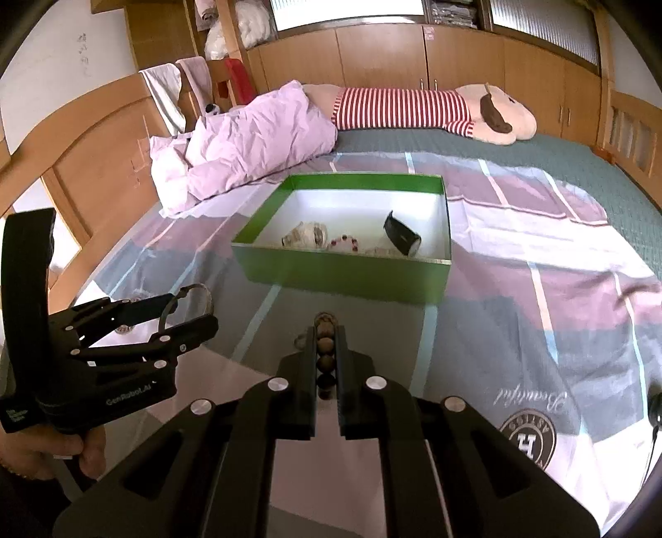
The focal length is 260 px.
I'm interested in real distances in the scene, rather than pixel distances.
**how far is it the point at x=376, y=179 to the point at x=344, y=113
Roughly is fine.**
601 millimetres

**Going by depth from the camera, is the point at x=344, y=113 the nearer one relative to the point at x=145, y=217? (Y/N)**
N

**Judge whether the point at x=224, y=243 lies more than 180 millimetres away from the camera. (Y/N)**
Y

